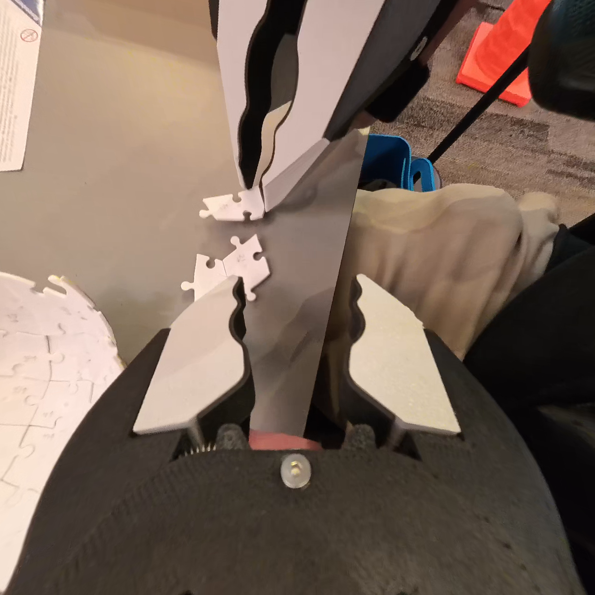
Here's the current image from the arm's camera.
Tell which is farther away: the spot at x=154, y=316 or the spot at x=465, y=189.
Options: the spot at x=465, y=189 | the spot at x=154, y=316
the spot at x=465, y=189

Tell which is farther away: the spot at x=388, y=399 or the spot at x=63, y=218.
Options: the spot at x=388, y=399 | the spot at x=63, y=218
the spot at x=63, y=218

Tell which is farther away: the spot at x=284, y=387 or the spot at x=397, y=449.
Options: the spot at x=397, y=449 | the spot at x=284, y=387
the spot at x=284, y=387

Camera distance of the spot at x=7, y=98?
Options: 7.0 in | 4.3 in | 11.3 in | 2.6 in
7.0 in

